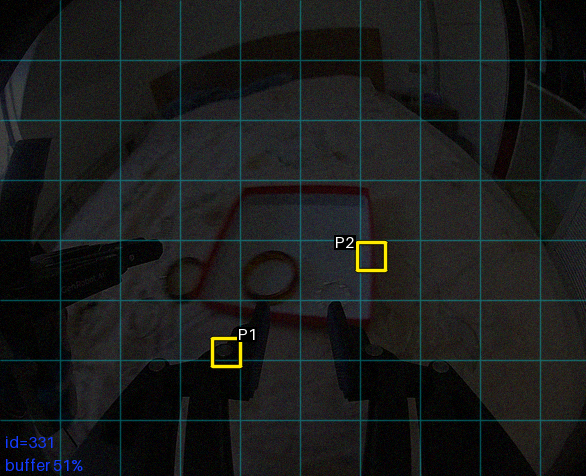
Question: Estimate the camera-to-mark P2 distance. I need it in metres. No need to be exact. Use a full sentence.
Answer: Mark P2 lies at roughly 0.25 metres from the camera.

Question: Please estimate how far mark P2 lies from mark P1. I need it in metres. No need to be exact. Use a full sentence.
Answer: The distance separating mark P2 and mark P1 is roughly 0.21 metres.

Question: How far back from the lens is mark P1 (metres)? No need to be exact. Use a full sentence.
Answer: The depth of mark P1 is 0.07 metres.

